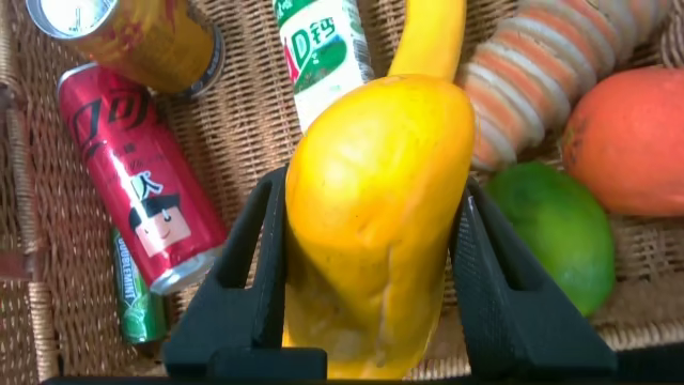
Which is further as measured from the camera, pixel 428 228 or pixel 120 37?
pixel 120 37

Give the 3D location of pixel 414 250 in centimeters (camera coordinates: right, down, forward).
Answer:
(2.2, 1.6, 10.3)

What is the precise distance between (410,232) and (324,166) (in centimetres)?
3.1

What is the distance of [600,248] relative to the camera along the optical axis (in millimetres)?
152

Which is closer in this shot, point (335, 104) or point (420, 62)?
point (335, 104)

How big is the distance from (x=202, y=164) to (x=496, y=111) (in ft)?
0.660

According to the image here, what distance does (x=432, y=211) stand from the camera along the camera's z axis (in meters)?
0.102

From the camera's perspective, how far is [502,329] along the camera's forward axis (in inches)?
3.22

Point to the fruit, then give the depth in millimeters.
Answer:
(374,214), 97 millimeters

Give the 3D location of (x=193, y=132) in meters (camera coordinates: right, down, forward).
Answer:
(-0.110, -0.048, 0.260)

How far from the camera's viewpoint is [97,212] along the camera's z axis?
24.6cm

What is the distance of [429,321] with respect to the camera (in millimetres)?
125

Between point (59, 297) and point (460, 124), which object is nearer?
point (460, 124)

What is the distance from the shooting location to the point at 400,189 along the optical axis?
0.312ft

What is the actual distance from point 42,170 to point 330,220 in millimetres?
221

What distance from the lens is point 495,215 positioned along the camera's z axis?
10.8cm

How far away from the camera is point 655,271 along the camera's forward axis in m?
0.199

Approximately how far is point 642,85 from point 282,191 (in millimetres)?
169
